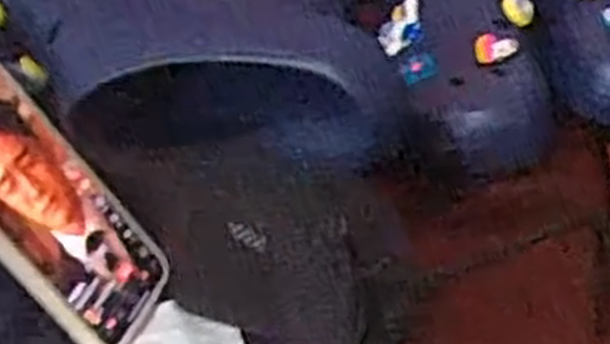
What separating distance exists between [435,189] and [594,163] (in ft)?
0.383

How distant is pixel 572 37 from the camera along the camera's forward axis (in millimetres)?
700

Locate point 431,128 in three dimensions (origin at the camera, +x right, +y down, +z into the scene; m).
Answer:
(0.080, -0.028, 0.646)

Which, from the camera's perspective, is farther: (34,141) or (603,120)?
(603,120)

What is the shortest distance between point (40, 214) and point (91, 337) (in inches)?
2.79

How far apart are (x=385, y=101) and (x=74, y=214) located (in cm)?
19.7

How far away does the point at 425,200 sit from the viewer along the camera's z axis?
63.8 cm

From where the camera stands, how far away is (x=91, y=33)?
598mm

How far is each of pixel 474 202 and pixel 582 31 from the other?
0.517ft

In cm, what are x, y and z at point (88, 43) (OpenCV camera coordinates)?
(-12.5, -7.4, 60.0)

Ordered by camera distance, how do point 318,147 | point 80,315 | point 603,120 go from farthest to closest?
point 603,120, point 318,147, point 80,315

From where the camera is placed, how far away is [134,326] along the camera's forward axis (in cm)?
57.6

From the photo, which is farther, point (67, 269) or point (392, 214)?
point (392, 214)

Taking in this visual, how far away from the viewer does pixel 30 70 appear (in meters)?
0.655

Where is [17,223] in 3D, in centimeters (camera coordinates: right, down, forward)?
(-14.8, 2.6, 53.8)

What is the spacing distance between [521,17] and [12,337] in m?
0.398

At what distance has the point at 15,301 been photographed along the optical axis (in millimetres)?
540

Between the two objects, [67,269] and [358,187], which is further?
[358,187]

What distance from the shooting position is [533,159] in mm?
662

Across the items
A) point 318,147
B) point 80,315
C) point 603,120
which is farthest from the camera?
point 603,120

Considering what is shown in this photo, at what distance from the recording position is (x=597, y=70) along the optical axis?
0.691m

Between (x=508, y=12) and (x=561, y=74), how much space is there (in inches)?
2.42

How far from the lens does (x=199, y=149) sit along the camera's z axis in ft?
1.963
